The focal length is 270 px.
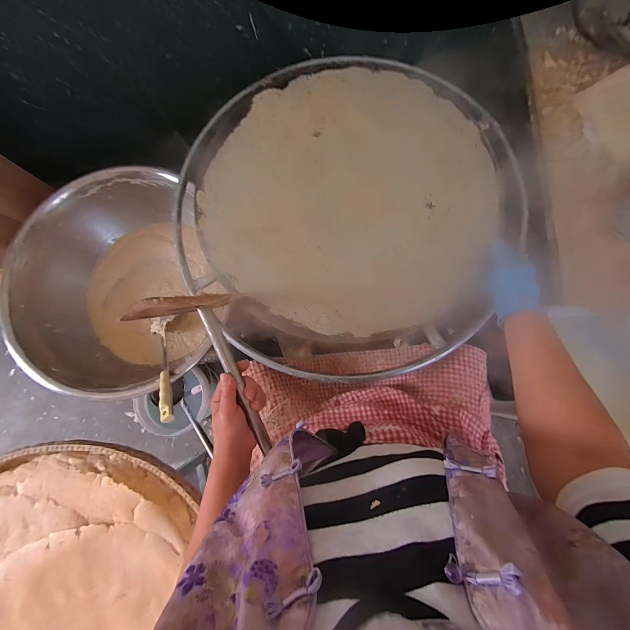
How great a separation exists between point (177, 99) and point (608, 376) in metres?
1.442

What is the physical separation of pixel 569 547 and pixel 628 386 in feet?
2.351

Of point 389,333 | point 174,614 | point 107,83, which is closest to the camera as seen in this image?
point 174,614

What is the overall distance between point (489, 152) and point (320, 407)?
1.973 ft

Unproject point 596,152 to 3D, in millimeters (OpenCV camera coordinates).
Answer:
(547, -316, 534)

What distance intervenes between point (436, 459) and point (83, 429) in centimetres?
129.3

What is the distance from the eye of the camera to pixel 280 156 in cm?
53.9

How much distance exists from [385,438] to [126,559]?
0.624 meters

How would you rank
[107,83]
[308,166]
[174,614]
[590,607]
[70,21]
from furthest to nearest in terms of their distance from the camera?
[107,83] → [70,21] → [308,166] → [174,614] → [590,607]

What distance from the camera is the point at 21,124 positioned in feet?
3.078

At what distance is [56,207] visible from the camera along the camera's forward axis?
2.421ft

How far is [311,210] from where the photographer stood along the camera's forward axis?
522 millimetres

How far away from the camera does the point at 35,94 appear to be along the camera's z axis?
33.37 inches

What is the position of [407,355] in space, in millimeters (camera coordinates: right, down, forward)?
(203, 90, 605)

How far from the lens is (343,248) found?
51.3cm

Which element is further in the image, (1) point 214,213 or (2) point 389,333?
(1) point 214,213

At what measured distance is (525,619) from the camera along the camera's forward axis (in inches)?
5.48

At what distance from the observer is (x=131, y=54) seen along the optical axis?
0.762 meters

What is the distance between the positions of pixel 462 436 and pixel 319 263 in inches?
15.24

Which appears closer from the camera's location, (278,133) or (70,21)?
(278,133)

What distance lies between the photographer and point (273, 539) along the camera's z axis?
21.4 cm

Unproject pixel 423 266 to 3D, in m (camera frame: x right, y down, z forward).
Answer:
(0.199, -0.088, 0.501)

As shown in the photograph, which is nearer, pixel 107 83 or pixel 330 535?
pixel 330 535
